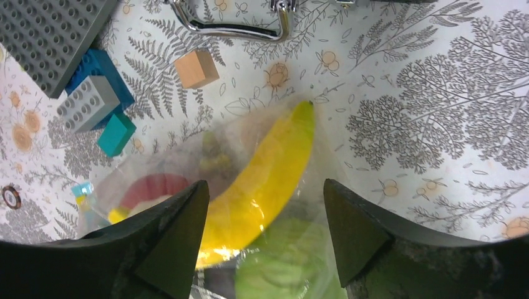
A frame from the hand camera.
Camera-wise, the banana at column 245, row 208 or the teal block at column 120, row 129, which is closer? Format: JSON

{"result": "banana"}

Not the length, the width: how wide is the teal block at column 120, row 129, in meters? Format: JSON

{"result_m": 0.027}

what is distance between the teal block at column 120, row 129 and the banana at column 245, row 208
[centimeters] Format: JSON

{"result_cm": 19.6}

